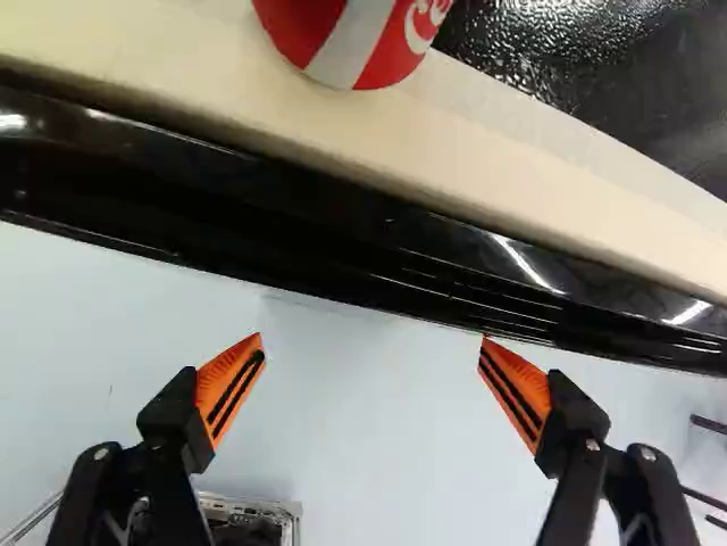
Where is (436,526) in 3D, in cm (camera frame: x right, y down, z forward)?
(20.5, 80.7, 89.9)

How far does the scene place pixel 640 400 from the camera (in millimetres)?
1184

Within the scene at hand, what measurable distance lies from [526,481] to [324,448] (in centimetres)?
77.7

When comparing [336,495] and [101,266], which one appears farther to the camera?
[336,495]

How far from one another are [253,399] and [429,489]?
650 mm

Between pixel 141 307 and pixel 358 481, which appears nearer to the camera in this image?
pixel 141 307

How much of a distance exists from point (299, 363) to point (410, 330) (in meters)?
0.379

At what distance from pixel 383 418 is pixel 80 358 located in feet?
2.794

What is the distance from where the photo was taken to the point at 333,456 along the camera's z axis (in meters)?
0.832

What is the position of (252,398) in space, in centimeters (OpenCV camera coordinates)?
(-35.5, 33.1, 78.5)

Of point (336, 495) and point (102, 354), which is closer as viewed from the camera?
point (102, 354)

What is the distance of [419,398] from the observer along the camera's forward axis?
924mm

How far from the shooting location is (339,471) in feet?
2.729

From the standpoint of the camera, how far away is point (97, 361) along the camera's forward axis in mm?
694

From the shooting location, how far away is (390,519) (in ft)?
2.821

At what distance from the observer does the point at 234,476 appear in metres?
0.753

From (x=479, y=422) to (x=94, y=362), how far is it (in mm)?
1181

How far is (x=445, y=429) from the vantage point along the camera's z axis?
0.938 metres

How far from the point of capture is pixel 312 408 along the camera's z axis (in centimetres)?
82.8

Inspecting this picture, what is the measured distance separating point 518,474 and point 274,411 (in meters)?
0.913

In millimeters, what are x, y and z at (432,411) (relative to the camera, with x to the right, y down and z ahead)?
(195, 434, 932)
